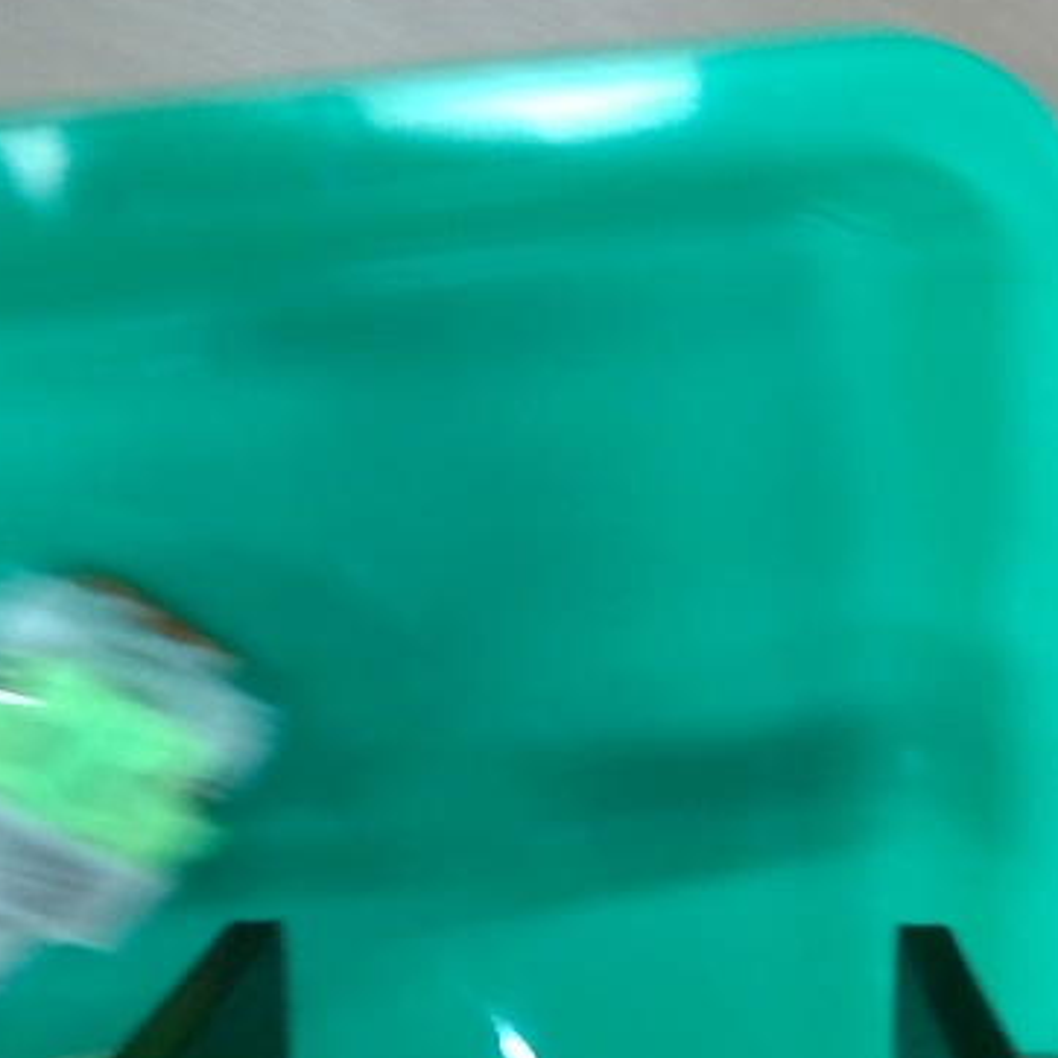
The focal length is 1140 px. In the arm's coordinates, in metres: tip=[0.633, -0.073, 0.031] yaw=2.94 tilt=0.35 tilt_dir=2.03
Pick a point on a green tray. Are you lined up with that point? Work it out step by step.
Green tray: at (618, 428)
Spot straight below the gripper: (556, 809)
Offset right in the picture ≈ 0.014 m
Offset up in the picture ≈ 0.068 m
Picture right, in the arm's axes = (cos(yaw), sin(yaw)) = (cos(2.94), sin(2.94)) = (-0.980, 0.200)
Picture up, in the arm's axes = (-sin(yaw), cos(yaw)) = (-0.200, -0.980)
Move = offset right * picture right + offset up * picture up = 0.014 * (-0.980, 0.200) + 0.068 * (-0.200, -0.980) = (-0.027, -0.064) m
New position = tip + move = (0.633, -0.073) + (-0.027, -0.064) = (0.606, -0.137) m
Distance to move = sqrt((-0.027)^2 + (-0.064)^2) = 0.069 m
Lined up (within 0.02 m)? 0.069 >= 0.02, so no
